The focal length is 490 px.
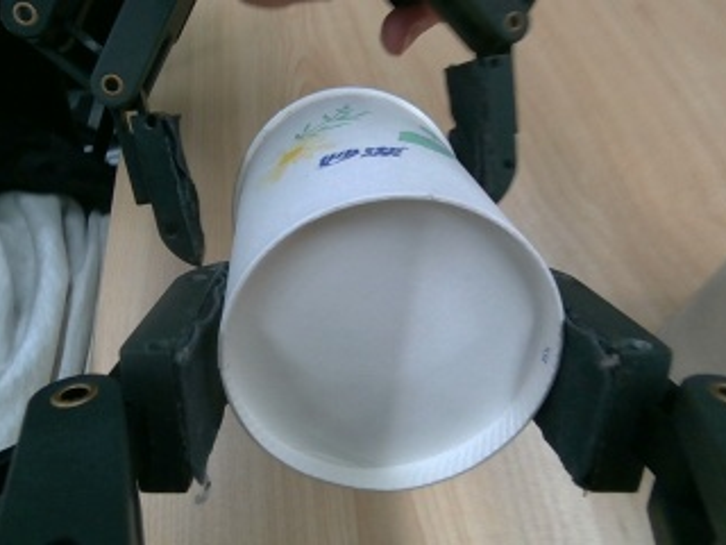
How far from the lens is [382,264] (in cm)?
7.4

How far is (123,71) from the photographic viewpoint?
0.390ft

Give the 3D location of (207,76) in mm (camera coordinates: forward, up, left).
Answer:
(336, 137, 108)

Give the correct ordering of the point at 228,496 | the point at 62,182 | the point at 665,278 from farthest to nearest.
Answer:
the point at 62,182 → the point at 665,278 → the point at 228,496

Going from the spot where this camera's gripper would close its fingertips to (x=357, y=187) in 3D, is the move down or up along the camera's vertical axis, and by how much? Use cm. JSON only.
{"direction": "up", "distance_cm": 1.9}

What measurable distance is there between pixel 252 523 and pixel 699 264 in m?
0.220

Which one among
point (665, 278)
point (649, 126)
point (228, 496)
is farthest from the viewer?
point (649, 126)

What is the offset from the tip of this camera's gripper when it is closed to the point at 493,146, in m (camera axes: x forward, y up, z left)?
(0.031, 0.042, -0.036)

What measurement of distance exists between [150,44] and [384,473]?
0.368ft

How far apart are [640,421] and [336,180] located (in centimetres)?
5.7

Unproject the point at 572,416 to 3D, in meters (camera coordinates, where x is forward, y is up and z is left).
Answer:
(0.081, -0.023, -0.033)

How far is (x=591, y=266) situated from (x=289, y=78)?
22.0 centimetres

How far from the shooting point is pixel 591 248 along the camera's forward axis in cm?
23.7

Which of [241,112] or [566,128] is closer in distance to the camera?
[566,128]

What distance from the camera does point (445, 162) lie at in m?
0.085

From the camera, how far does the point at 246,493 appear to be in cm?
19.2

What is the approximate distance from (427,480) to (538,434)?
0.128 meters

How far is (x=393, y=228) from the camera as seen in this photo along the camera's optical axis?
0.235 ft

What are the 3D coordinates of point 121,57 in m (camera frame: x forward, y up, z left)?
(0.118, 0.053, 0.060)

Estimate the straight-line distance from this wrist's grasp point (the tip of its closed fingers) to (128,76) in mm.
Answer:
82

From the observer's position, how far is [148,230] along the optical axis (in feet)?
0.881

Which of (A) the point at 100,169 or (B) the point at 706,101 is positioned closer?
(B) the point at 706,101

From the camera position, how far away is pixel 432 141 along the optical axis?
3.74 inches

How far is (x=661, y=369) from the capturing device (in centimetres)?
7.2

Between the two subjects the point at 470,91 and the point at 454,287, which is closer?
the point at 454,287

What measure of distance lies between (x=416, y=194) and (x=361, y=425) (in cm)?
4.0

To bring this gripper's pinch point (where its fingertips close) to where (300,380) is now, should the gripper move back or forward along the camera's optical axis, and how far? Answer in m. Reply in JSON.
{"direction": "back", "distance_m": 0.033}
